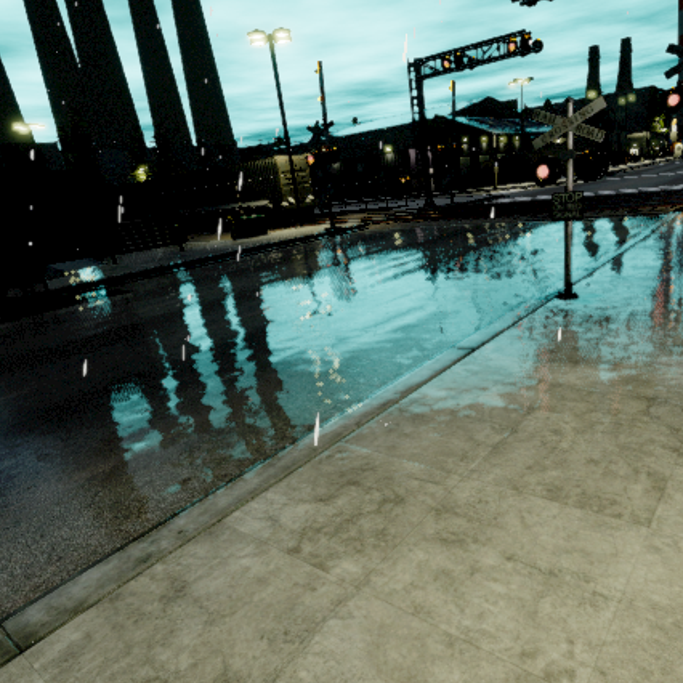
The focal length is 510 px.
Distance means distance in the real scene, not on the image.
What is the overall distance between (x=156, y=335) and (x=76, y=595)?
791 cm

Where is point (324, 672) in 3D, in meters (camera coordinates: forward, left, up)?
(2.33, 0.07, -1.55)

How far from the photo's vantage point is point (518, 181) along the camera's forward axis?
66962mm

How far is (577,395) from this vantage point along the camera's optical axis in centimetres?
464

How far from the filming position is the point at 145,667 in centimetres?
255

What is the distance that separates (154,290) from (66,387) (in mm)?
8636

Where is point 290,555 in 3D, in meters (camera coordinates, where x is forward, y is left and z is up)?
(3.16, 0.30, -1.33)

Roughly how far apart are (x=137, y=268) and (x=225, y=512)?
61.4ft

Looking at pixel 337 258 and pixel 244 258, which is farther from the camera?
pixel 244 258

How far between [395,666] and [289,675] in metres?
0.50

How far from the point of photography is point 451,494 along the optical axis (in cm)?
348

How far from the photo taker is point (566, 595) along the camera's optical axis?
247 centimetres

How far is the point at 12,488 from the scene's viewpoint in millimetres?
5238

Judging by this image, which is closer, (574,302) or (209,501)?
(209,501)

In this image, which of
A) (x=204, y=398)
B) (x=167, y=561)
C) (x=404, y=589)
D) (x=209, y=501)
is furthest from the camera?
(x=204, y=398)

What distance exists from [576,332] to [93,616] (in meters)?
5.80

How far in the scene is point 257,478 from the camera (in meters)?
4.08

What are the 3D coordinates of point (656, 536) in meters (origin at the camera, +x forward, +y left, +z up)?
(2.75, -1.83, -1.13)

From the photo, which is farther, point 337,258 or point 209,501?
point 337,258

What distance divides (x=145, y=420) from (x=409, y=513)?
4121 millimetres

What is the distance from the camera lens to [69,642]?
9.22ft

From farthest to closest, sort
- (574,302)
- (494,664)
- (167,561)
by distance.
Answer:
(574,302), (167,561), (494,664)

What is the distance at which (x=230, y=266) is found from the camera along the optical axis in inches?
777
